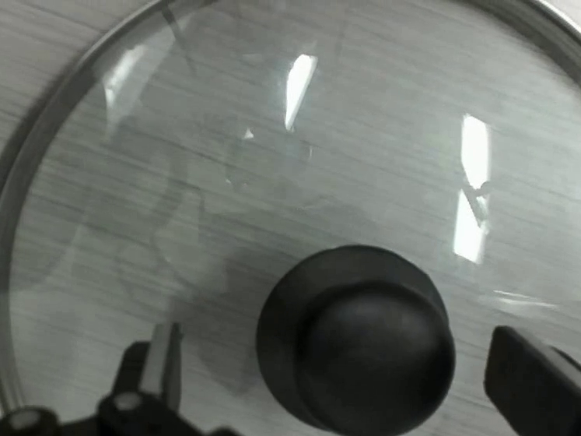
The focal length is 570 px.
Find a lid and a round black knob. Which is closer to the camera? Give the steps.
Lid: pixel (422, 133), depth ≈ 20.1 cm
Round black knob: pixel (353, 337), depth ≈ 14.9 cm
Comparison: 14.9 < 20.1
Answer: round black knob
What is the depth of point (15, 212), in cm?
20.4
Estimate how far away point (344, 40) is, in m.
0.20
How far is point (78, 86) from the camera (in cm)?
19.7
